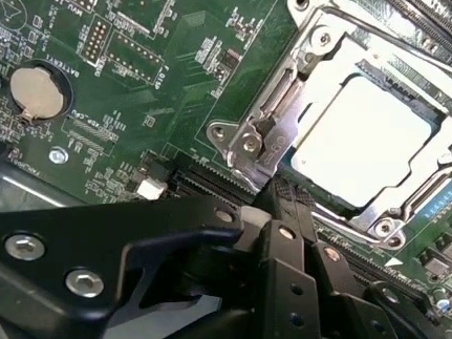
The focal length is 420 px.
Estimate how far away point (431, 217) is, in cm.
18.3
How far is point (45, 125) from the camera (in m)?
0.17
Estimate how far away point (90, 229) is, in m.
0.08
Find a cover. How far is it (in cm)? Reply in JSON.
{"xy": [283, 119], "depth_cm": 15.5}
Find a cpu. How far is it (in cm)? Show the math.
Location: (362, 139)
Endpoints: (330, 192), (397, 98)
Size in the image = sqrt((397 - 330)**2 + (192 - 98)**2) = 115 px
Physical size ~ 4.3 cm
Depth = focal length * physical size / size in the image = 420 * 4.3 / 115 = 15.7 cm
